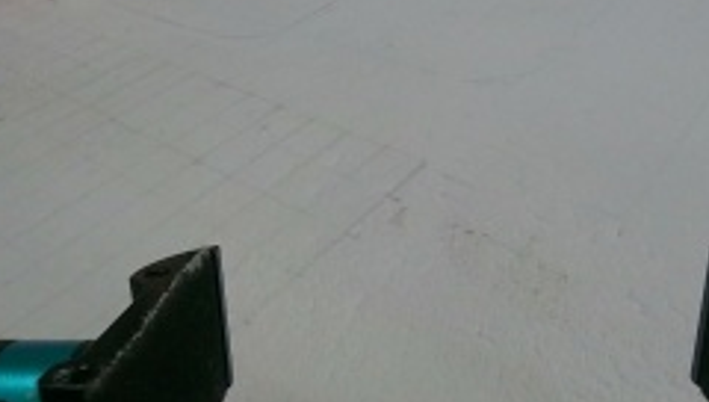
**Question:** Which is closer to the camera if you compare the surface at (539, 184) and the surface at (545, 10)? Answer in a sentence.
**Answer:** The nearer to the camera, of the surface at (539, 184) and the surface at (545, 10), is the surface at (539, 184).

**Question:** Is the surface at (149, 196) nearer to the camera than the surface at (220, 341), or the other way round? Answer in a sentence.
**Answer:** Depth-wise, of the surface at (220, 341) and the surface at (149, 196), the nearer is the surface at (220, 341).

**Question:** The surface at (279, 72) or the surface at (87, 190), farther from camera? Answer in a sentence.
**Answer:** Of the surface at (279, 72) and the surface at (87, 190), the one sitting further away is the surface at (279, 72).

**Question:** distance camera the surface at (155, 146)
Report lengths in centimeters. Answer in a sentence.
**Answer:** Looking through the camera, the surface at (155, 146) is about 27.8 cm away.

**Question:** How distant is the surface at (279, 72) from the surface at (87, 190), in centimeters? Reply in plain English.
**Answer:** Straight-line distance, the surface at (87, 190) to the surface at (279, 72): 10.8 cm.

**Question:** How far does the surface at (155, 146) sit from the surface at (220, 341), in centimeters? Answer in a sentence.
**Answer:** The Euclidean distance from the surface at (220, 341) to the surface at (155, 146) measures 18.9 cm.

